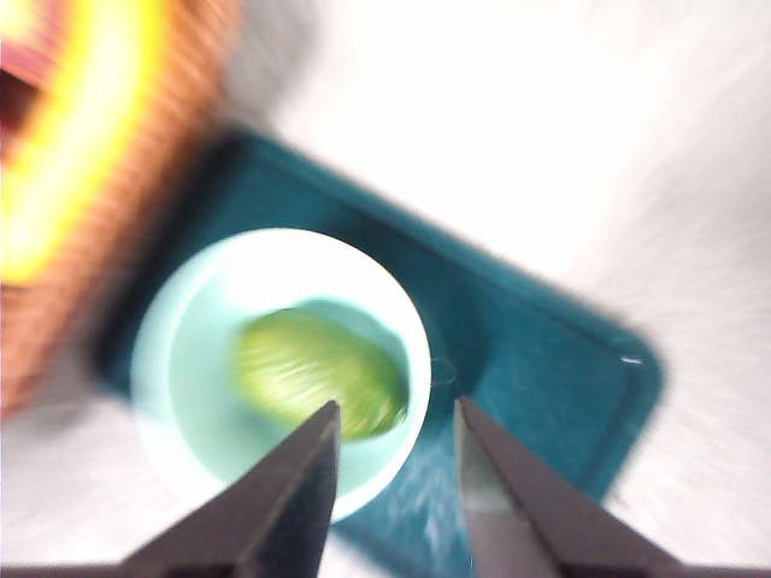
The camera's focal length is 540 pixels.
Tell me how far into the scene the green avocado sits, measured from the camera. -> 226 mm
